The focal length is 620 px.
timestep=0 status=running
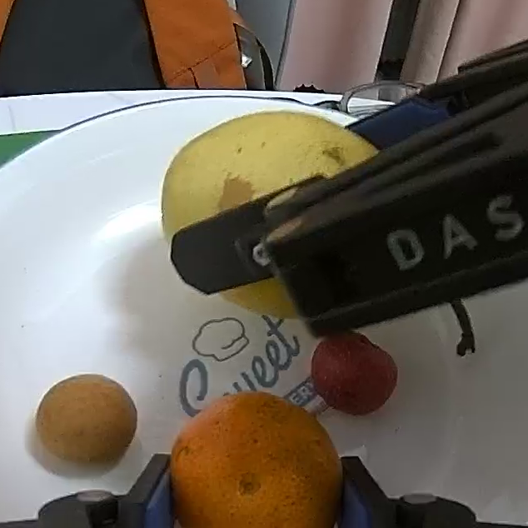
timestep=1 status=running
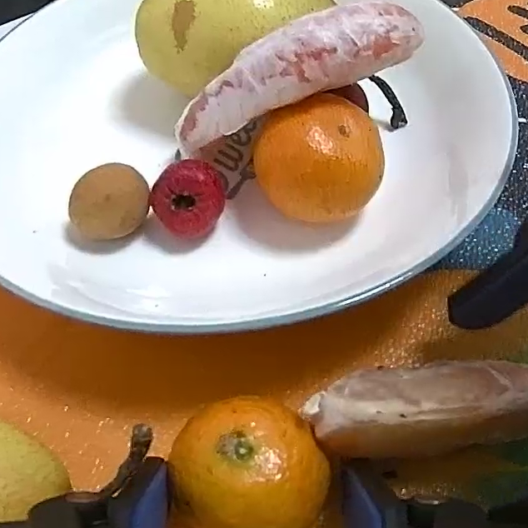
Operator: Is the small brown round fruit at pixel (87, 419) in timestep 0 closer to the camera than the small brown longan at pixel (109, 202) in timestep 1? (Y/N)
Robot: Y
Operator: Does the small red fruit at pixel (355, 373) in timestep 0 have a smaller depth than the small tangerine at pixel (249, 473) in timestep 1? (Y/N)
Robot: N
